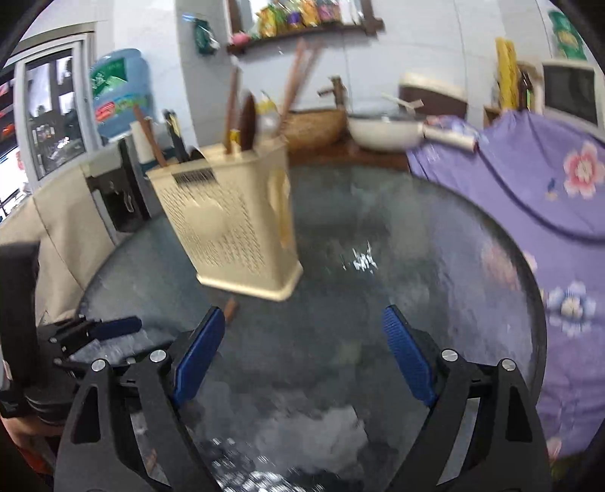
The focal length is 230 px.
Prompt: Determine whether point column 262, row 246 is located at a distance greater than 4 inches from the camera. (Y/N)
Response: Y

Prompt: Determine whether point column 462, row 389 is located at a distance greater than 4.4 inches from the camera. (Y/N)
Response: N

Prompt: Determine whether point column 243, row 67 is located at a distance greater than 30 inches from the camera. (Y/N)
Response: Y

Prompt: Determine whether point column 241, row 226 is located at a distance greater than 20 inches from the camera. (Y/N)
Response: N

